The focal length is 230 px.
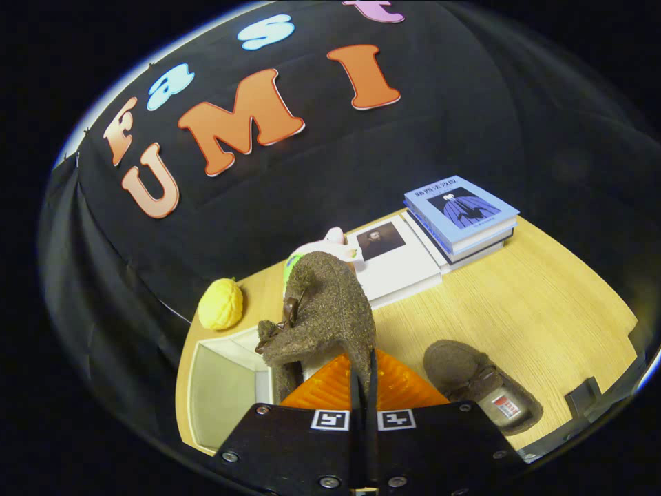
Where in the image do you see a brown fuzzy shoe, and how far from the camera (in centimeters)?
[323, 310], 14.7 centimeters

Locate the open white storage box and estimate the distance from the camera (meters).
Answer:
(221, 392), 0.288 meters

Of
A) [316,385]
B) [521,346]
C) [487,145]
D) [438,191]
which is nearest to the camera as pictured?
[316,385]

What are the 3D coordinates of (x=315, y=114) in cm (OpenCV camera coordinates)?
(-6.3, -44.6, 55.4)

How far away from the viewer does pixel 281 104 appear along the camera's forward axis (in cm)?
52.4

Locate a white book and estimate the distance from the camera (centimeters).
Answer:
(396, 265), 44.5 centimeters

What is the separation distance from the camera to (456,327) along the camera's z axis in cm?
30.6

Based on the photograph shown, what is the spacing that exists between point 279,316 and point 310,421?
0.510 m

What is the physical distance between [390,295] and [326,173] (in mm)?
470

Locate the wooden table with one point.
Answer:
[538,310]

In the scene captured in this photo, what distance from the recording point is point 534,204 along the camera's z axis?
63.0cm

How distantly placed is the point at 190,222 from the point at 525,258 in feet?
3.322

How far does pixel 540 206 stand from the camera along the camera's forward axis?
604 millimetres

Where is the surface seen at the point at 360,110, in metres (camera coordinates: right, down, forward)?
(0.069, -0.470, 0.550)

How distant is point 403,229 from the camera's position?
53.6 centimetres

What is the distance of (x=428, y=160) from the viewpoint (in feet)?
2.124

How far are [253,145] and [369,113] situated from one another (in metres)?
0.360

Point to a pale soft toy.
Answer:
(323, 246)

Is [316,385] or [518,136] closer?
[316,385]

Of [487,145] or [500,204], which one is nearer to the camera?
[500,204]

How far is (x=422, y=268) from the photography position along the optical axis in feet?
1.337

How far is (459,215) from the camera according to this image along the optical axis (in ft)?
1.258
